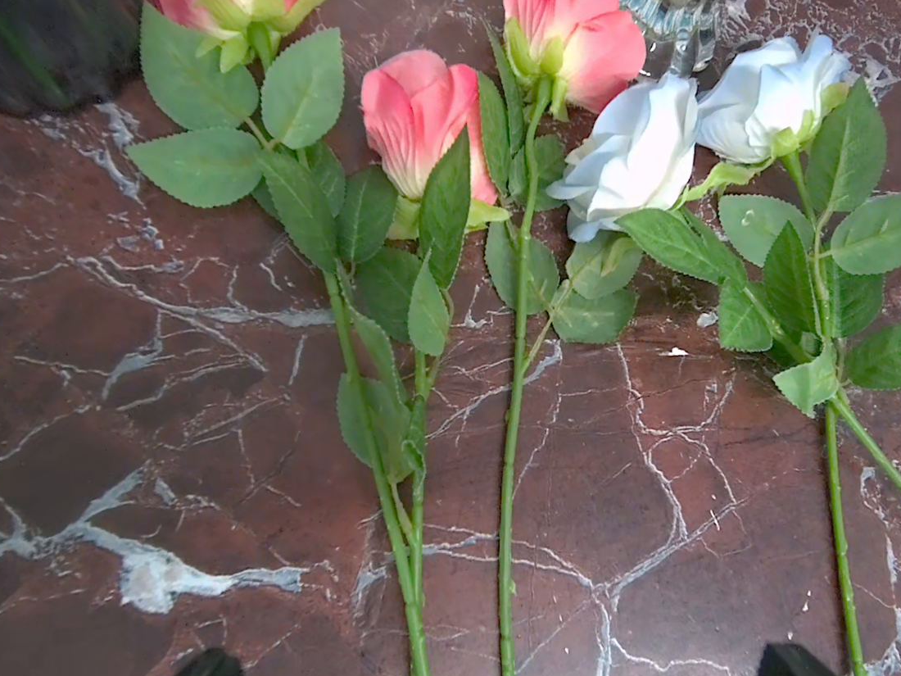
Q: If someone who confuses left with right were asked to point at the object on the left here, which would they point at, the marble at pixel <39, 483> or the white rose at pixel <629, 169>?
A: the white rose
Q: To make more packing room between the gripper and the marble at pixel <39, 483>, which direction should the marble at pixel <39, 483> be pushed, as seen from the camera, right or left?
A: left
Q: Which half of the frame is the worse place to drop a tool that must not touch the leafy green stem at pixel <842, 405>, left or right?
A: right
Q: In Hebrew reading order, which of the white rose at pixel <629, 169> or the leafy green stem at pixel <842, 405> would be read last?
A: the white rose
